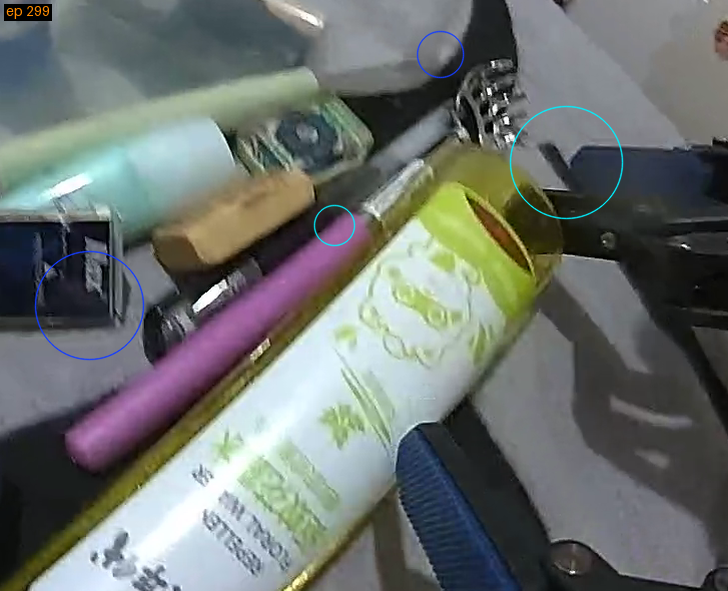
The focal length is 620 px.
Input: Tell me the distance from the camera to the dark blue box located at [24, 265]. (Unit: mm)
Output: Approximately 128 mm.
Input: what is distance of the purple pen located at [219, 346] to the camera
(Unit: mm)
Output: Approximately 139 mm.
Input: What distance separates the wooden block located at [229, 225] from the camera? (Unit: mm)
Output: Approximately 146 mm.
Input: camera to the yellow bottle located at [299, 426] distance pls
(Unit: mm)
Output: Approximately 115 mm.
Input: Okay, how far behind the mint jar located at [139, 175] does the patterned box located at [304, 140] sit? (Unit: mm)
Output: Approximately 30 mm.
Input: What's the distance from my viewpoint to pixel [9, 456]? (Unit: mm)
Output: Approximately 121 mm.
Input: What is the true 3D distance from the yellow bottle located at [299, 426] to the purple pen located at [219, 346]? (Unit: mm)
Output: Approximately 35 mm.
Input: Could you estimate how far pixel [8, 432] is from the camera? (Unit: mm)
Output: Approximately 123 mm.
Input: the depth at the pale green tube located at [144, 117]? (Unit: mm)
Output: Approximately 159 mm.
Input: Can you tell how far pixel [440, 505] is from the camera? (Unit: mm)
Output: Approximately 99 mm.
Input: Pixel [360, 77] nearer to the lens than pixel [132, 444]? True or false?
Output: False.
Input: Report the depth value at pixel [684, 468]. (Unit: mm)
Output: Approximately 187 mm.
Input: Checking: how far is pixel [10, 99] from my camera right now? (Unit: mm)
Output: Approximately 135 mm.
